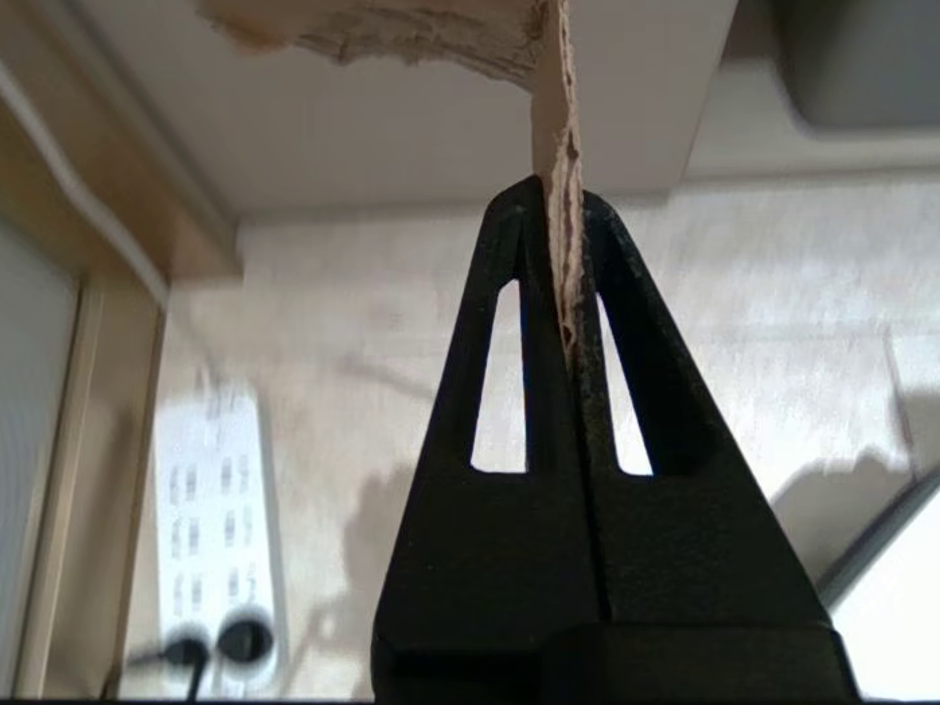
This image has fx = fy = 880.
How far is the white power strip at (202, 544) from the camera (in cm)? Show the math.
True size ≈ 9.3 cm
Edges: (158, 549), (273, 537)
Size in pixels = sqrt((273 - 158)^2 + (549 - 537)^2) = 116 px
Depth = focal length * true size / size in pixels = 880 * 9.3 / 116 = 70.6 cm
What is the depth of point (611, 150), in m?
0.727
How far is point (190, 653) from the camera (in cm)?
66.0
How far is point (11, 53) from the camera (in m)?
0.499
